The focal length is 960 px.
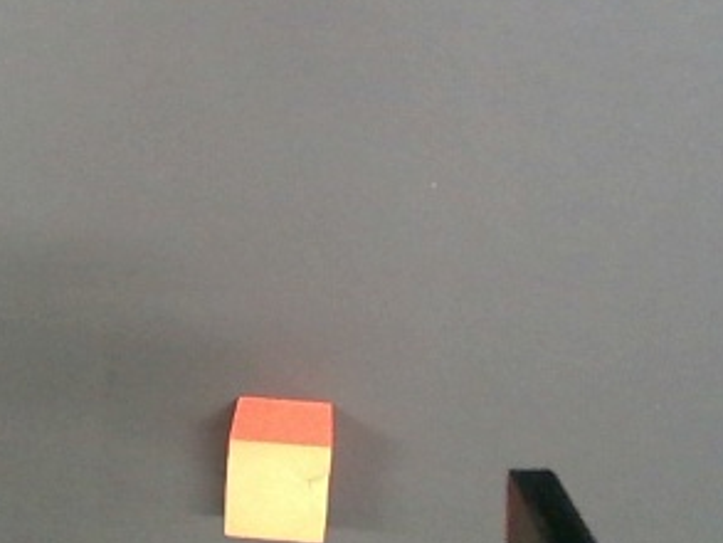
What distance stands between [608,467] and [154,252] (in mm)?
322

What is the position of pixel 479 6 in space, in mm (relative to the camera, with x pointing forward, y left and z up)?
(560, -69, 157)

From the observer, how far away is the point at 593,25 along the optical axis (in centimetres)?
56.6

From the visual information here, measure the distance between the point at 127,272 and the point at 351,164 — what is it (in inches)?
6.20

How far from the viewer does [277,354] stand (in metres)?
0.617

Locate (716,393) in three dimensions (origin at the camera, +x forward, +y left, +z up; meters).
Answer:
(0.635, -0.222, -0.075)

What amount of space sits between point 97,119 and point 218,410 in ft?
0.667

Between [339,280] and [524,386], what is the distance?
13.6cm

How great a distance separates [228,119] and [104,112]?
0.076m

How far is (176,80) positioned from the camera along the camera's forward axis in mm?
564

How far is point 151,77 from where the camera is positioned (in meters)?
0.564

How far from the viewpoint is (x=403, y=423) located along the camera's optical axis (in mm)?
634

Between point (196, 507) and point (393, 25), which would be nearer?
point (393, 25)

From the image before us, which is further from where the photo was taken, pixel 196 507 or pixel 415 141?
pixel 196 507

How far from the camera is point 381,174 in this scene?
586 millimetres

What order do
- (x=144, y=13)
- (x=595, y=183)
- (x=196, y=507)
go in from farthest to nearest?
1. (x=196, y=507)
2. (x=595, y=183)
3. (x=144, y=13)

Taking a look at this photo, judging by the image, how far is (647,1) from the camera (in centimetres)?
56.3

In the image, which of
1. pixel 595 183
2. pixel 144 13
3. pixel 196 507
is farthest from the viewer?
pixel 196 507

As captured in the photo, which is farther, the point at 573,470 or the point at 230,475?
the point at 573,470

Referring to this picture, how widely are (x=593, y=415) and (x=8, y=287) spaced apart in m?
0.382

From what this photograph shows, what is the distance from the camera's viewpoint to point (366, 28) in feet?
1.839

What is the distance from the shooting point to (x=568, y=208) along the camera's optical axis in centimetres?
59.7

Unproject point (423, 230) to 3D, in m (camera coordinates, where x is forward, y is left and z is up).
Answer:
(0.598, -0.037, 0.026)
